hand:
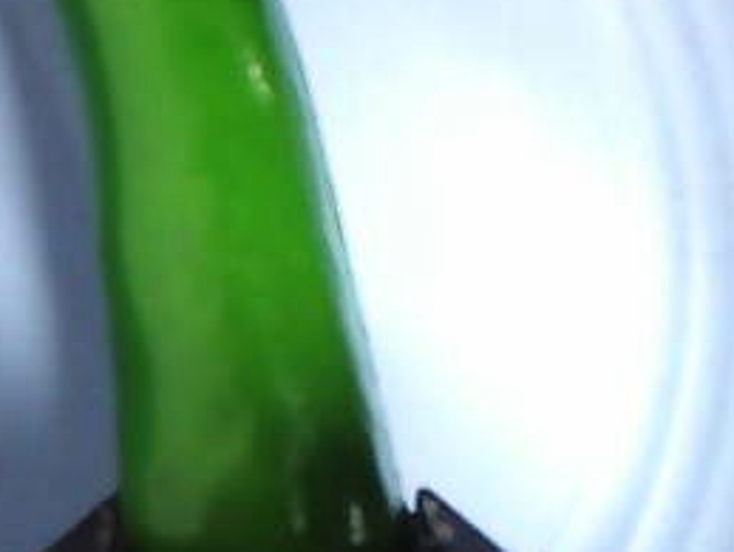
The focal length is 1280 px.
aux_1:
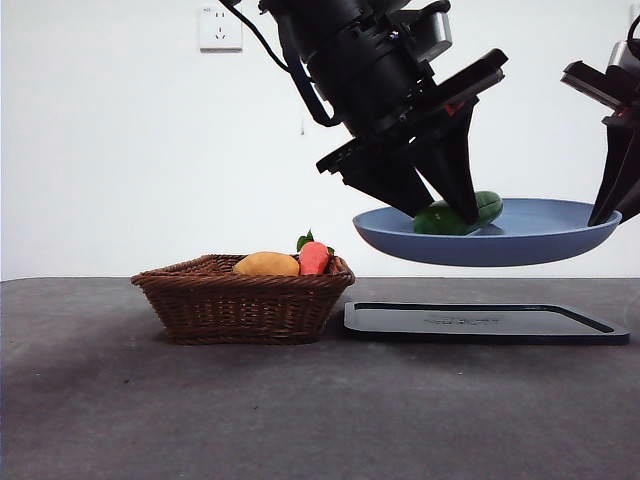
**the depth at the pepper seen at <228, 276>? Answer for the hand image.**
0.126m.

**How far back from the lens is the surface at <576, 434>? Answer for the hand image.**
0.206m.

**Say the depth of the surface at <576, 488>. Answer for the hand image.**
0.204m.

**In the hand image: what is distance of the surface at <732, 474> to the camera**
0.214m.

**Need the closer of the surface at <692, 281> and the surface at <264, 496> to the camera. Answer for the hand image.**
The surface at <264, 496>.

